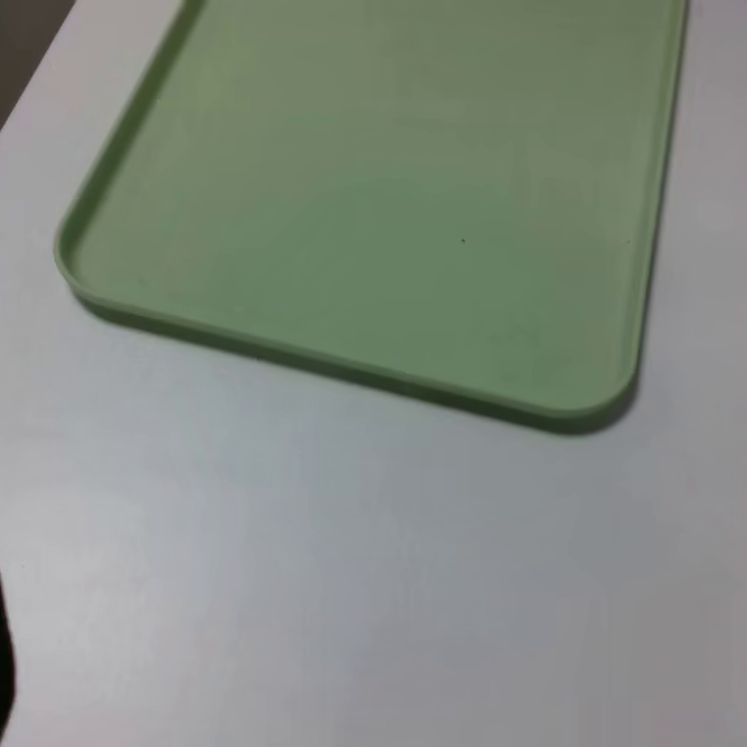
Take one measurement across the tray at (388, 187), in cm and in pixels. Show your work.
Actual size ~ 27.0 cm
Edge pixels: (109, 144), (657, 220)
Size in the image = sqrt((657 - 109)**2 + (220 - 144)**2) = 553 px
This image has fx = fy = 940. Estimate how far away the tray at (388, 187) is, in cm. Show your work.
Distance = focal length * actual size / size in the image = 940 * 27.0 / 553 = 45.9 cm
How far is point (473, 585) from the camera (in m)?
0.37
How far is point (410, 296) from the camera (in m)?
0.43
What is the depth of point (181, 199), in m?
0.46
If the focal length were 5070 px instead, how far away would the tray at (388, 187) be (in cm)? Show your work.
Distance = focal length * actual size / size in the image = 5070 * 27.0 / 553 = 247.5 cm
